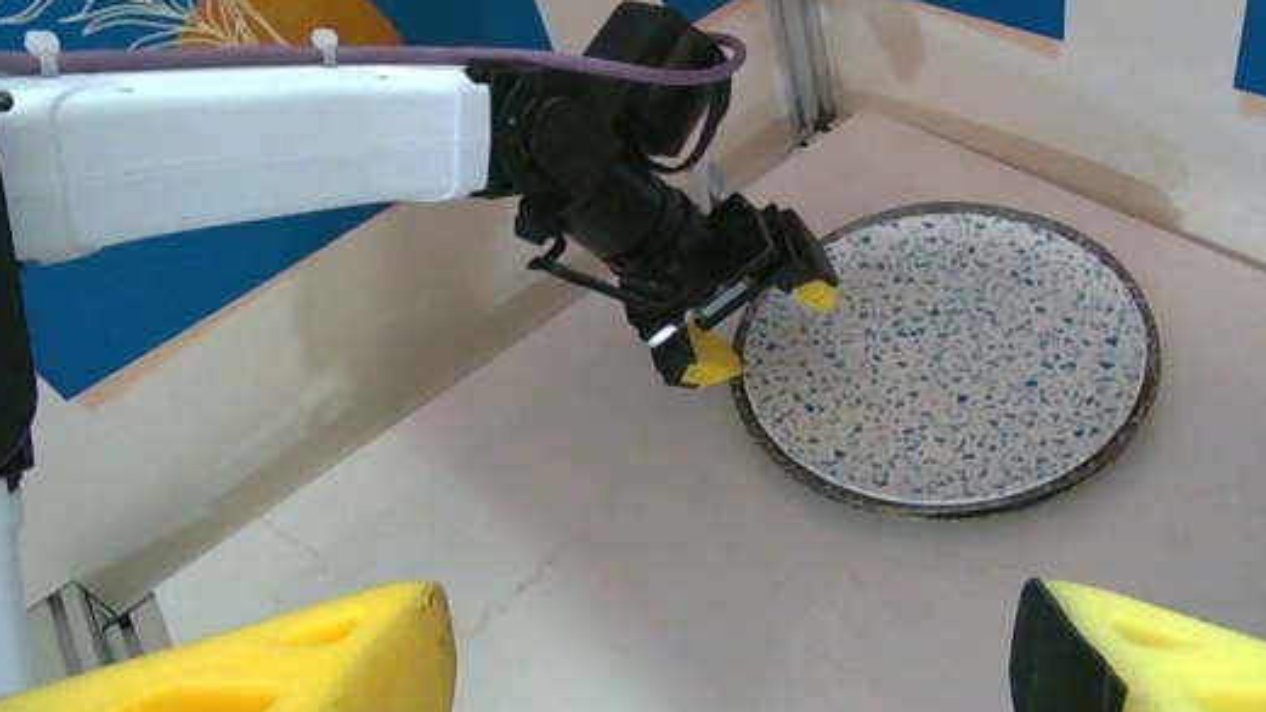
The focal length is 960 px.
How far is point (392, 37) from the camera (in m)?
0.66
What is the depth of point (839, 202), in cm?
80.4
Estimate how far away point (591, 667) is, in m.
0.54
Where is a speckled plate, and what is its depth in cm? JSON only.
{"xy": [982, 363], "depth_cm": 61.0}
